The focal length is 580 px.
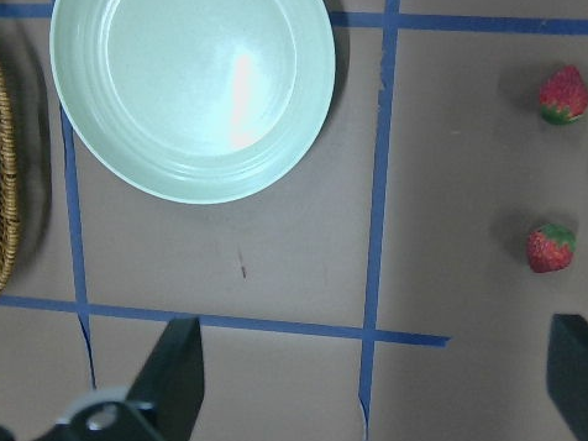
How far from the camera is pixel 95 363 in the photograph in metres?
0.508

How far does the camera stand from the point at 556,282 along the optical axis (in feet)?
1.364

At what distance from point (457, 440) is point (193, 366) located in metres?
0.396

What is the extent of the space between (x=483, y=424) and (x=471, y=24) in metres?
0.311

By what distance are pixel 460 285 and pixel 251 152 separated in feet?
0.604

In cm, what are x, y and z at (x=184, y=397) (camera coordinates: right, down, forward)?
(-2.4, 3.9, 13.1)

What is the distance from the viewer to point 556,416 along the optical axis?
1.478 ft

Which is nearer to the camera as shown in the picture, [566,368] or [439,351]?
[566,368]

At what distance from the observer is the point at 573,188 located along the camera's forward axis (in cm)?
39.2

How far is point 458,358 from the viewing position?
449mm

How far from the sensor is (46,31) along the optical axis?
0.423m

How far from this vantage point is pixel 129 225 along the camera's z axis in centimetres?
46.0

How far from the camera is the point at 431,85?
387 millimetres

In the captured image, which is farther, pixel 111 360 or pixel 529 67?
pixel 111 360

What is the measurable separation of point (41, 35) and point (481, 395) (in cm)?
43.1

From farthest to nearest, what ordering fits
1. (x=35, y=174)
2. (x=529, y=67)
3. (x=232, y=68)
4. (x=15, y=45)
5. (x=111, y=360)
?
(x=111, y=360), (x=35, y=174), (x=15, y=45), (x=232, y=68), (x=529, y=67)

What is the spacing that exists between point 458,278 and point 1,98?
34.8 cm

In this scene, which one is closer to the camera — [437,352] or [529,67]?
[529,67]

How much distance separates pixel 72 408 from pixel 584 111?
48.0 centimetres

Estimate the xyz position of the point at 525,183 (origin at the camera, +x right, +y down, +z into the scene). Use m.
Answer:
(0.163, -0.026, 0.397)

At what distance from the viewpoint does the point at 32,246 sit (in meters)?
0.482

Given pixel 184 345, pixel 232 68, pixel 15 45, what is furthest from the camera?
pixel 15 45

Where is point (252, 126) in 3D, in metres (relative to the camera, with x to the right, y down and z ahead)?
(-0.029, -0.067, 0.411)
